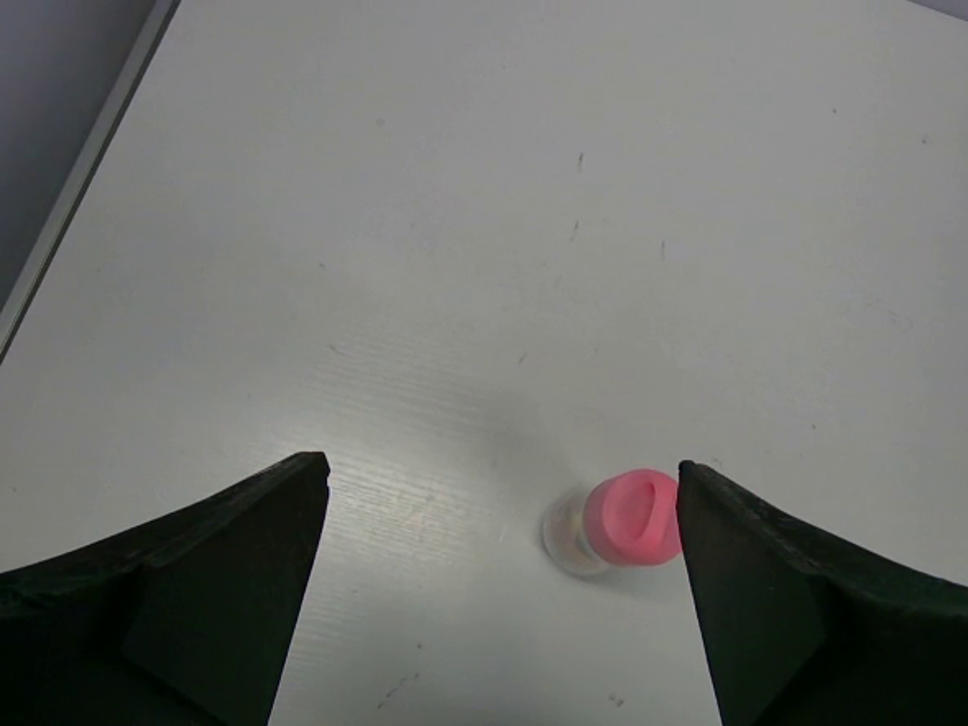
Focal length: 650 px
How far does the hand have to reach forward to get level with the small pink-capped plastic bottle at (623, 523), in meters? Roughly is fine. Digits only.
0.05
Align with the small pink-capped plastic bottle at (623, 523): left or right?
right
